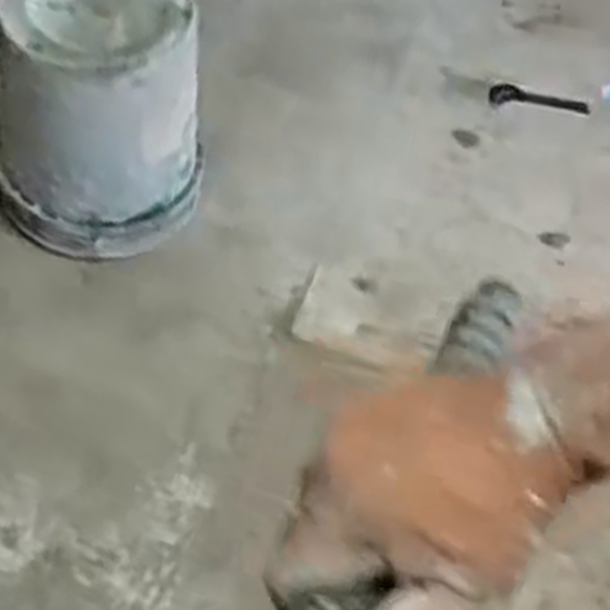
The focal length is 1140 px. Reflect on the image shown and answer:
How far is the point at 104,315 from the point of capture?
1.667m

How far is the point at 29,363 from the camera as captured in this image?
1638mm

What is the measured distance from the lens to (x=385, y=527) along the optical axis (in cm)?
40.1

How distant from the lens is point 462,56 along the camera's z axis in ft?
6.833

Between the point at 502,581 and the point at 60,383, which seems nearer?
the point at 502,581

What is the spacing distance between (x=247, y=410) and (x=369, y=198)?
396 millimetres

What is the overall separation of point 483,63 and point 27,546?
118.6 centimetres

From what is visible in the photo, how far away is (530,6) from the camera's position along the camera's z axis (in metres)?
2.182

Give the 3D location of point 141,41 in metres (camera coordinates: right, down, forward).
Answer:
(-0.217, -0.347, 1.513)

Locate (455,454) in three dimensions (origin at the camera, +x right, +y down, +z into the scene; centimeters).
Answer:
(5.4, 5.4, 41.4)

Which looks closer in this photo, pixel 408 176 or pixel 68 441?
pixel 68 441

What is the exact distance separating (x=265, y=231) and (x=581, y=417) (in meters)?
1.344

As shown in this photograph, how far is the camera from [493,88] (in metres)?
1.981

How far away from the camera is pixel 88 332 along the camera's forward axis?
1.660 meters

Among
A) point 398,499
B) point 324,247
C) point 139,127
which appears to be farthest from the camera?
point 324,247

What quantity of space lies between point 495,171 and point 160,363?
62.0 cm

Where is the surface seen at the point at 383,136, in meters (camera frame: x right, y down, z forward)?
(0.123, -0.265, 1.843)

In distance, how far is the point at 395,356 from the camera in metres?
1.646

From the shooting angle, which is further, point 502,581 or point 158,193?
point 158,193

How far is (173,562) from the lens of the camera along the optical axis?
1393 millimetres

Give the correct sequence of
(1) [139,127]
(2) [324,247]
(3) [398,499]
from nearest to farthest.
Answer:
(3) [398,499]
(1) [139,127]
(2) [324,247]

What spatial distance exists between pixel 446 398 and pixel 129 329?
1270mm

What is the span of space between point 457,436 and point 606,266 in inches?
56.10
